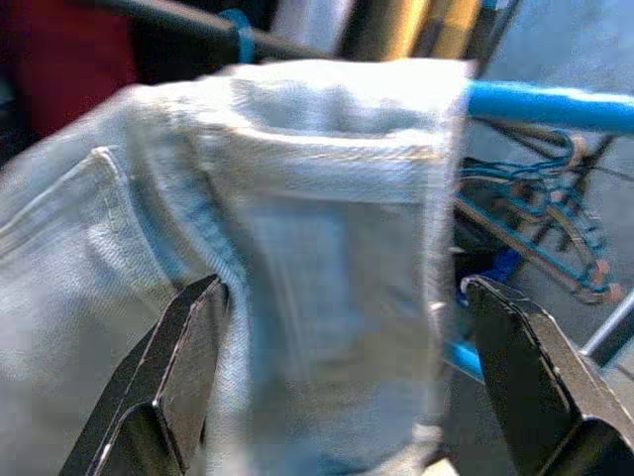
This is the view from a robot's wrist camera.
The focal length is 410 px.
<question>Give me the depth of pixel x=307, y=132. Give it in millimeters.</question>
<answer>98 mm</answer>
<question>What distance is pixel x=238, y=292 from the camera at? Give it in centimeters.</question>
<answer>10.8 cm</answer>
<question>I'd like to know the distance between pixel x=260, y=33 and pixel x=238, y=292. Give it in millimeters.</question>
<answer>244 mm</answer>
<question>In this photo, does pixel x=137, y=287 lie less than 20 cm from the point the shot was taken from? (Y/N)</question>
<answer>Y</answer>
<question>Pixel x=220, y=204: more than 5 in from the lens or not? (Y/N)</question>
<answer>N</answer>
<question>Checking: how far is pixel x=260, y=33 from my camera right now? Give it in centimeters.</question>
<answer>28.8 cm</answer>
